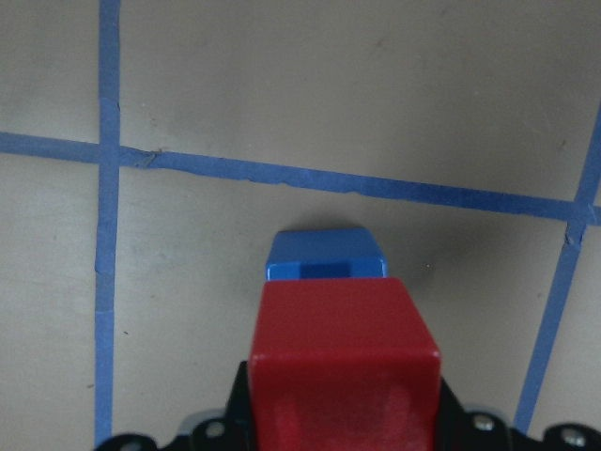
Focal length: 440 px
1. which one is more distant the spot at pixel 60,286 or the red block located at 341,348
[a] the red block located at 341,348
[b] the spot at pixel 60,286
b
2. which one is more distant the spot at pixel 565,219 or the blue block located at 323,256
[a] the spot at pixel 565,219
[b] the blue block located at 323,256
a
3. which one is more distant the spot at pixel 53,147 or the spot at pixel 275,266
[a] the spot at pixel 275,266
[b] the spot at pixel 53,147
b
4. Depth reading at the spot at pixel 78,223?
[a] 11.2cm
[b] 22.3cm
b
5. What distance separates the spot at pixel 73,147 from the camera?
[a] 21.4cm
[b] 35.0cm
a
6. Estimate how far from the lens the spot at pixel 193,296 is.
[a] 23.2cm
[b] 92.9cm
[c] 36.9cm
[d] 58.5cm
a
7. Distance, the spot at pixel 73,147 to the red block located at 341,348?
[a] 34.8cm
[b] 17.3cm
b
8. What distance is there between the spot at pixel 78,223 and the blue block located at 323,256?
[a] 18.4cm
[b] 13.1cm
b
